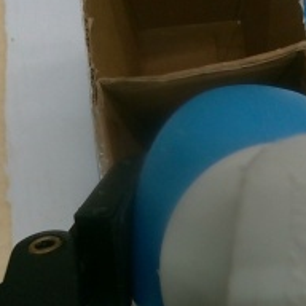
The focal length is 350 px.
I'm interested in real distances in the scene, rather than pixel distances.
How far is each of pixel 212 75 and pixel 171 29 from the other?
186 millimetres

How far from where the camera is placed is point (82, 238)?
75 mm

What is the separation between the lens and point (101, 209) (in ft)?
0.250

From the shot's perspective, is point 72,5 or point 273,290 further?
point 72,5

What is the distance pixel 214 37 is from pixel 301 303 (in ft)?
0.978

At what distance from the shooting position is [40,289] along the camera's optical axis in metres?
0.062

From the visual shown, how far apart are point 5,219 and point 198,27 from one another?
252 mm

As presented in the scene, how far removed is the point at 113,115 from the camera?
17.2cm

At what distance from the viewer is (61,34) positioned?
0.347 m

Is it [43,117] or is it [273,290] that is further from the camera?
[43,117]

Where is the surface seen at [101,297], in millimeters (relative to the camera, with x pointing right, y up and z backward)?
(-11, -32, -78)

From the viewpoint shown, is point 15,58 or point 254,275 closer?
point 254,275

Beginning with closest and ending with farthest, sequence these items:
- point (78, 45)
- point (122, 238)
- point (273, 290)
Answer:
point (273, 290) < point (122, 238) < point (78, 45)

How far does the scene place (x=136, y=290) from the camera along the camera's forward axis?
3.15 inches

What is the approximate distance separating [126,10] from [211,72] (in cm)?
13.8

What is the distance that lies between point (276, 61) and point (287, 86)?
2.7 centimetres

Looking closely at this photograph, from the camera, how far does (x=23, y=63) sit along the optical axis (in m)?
0.352

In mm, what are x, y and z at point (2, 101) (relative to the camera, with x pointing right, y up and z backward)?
(-141, 49, -357)

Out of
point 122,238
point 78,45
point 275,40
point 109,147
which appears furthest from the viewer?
point 78,45

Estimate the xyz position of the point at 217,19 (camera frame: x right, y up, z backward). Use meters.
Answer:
(0.060, 0.122, -0.312)

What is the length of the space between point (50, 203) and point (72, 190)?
24 millimetres

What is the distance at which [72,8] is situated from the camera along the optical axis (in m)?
0.347

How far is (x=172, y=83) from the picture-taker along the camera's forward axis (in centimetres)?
15.7
